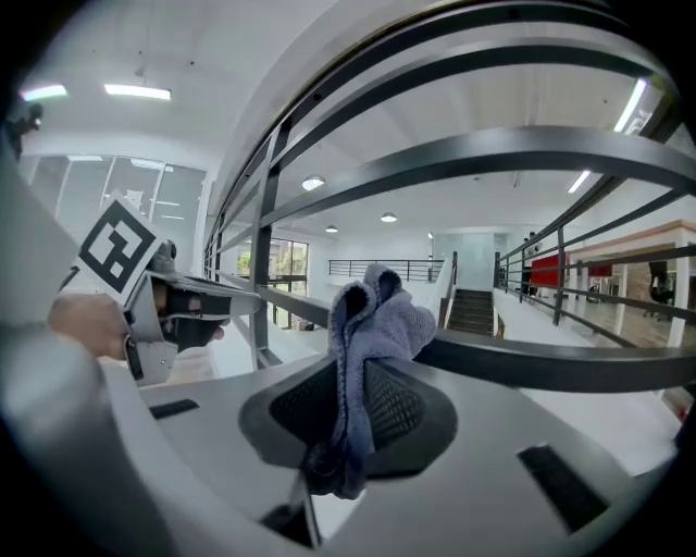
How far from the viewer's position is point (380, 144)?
3526 mm

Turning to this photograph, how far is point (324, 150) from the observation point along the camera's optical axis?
381.2 cm

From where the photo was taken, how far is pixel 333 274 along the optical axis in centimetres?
925.7

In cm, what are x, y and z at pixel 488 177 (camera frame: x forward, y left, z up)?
(409.1, -478.0, 330.1)

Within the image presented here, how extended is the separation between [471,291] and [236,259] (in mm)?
9126

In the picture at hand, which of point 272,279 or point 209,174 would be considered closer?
point 209,174

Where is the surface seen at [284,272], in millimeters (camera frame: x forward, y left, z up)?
(8000, 3245, 110)

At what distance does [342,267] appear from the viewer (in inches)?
352.50

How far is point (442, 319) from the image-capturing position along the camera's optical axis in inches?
147.96

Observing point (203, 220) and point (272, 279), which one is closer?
point (203, 220)

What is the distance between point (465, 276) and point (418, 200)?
384.8 cm

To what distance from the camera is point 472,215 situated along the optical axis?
15.981 ft

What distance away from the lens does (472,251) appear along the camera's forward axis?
244.36 inches

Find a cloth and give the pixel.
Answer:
(376, 316)

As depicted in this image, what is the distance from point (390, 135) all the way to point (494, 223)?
4.442 meters

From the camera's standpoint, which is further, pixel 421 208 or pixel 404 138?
pixel 421 208

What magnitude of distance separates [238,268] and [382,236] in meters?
6.744

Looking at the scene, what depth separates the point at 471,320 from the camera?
3953 mm
